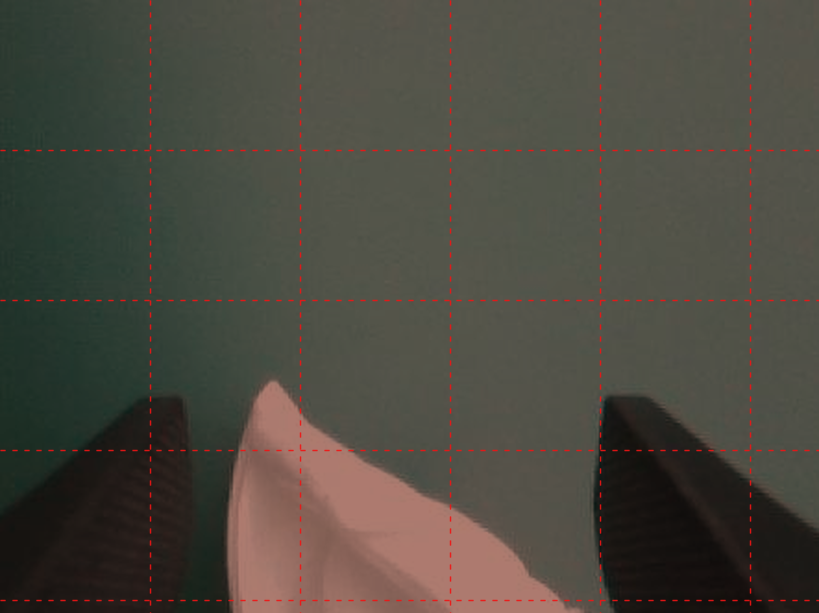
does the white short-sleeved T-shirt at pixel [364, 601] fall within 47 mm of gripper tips No.
